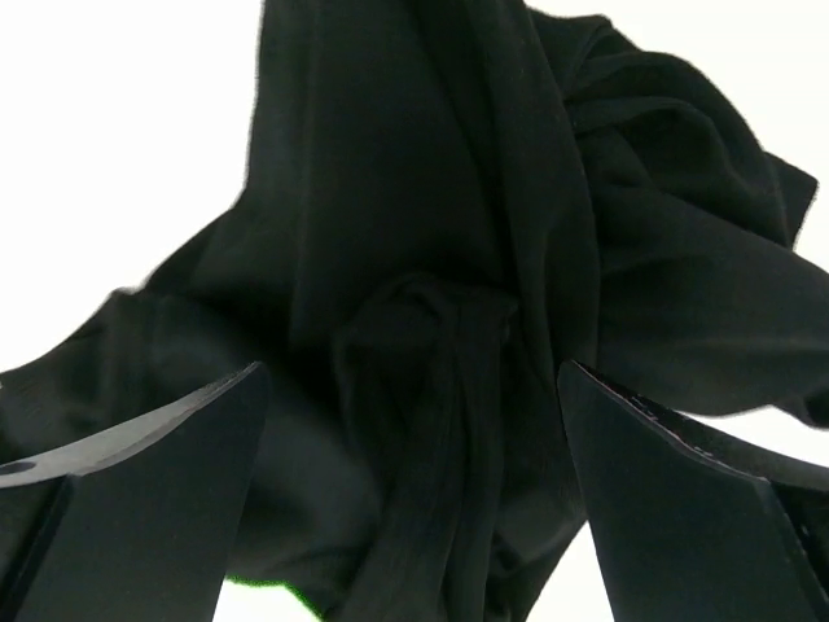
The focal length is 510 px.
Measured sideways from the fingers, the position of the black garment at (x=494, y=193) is 2.2 centimeters to the right.
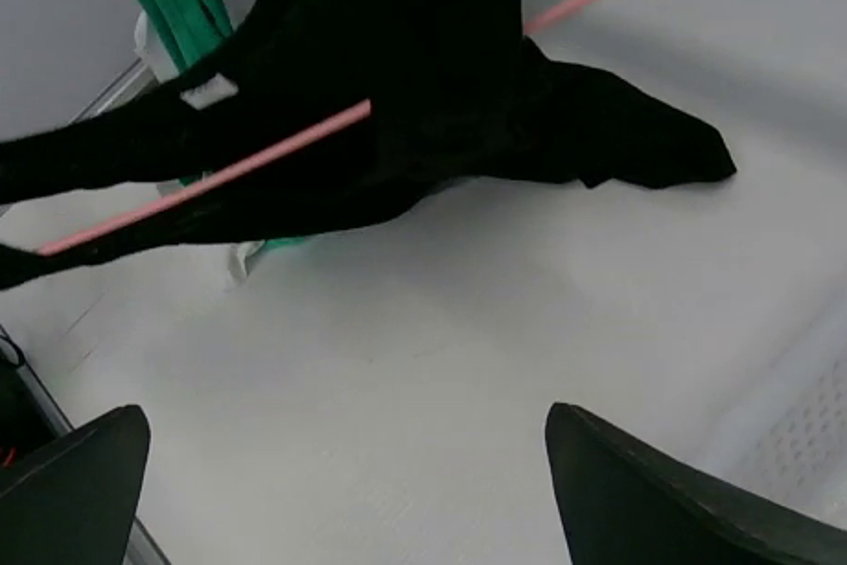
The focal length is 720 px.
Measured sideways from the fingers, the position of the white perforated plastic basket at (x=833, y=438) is 24.6 centimeters to the right.
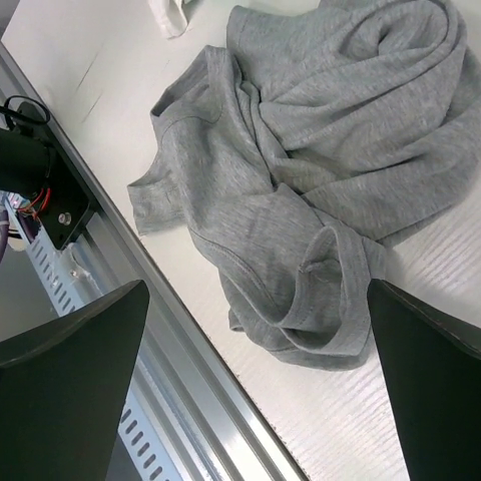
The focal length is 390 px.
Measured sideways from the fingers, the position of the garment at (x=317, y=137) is 3.5 centimeters to the right.
